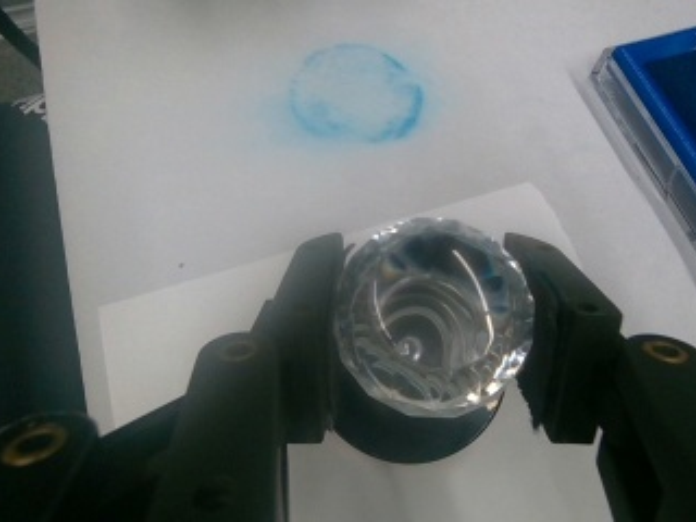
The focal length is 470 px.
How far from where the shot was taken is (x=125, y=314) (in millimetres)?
146

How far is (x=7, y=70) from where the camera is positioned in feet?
3.237

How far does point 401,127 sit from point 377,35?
0.144 feet

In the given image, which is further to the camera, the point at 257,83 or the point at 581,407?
the point at 257,83

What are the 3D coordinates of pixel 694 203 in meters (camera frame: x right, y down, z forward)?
(0.114, -0.019, 0.146)

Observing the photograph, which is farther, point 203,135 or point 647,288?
point 203,135

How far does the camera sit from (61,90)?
0.177 meters

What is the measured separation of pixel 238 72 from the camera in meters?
0.178

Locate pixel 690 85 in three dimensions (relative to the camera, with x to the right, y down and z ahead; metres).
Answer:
(0.121, -0.062, 0.156)

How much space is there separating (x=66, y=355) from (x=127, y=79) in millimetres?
100

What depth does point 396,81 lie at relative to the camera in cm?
17.6

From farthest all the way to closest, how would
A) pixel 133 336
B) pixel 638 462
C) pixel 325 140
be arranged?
1. pixel 325 140
2. pixel 133 336
3. pixel 638 462

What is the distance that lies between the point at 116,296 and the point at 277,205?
5.6 centimetres

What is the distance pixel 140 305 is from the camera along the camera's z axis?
14.7 centimetres

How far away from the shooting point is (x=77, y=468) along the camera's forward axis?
0.056 meters

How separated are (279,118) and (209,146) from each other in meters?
0.026

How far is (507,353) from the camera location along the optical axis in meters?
0.078

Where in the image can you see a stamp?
(431,316)
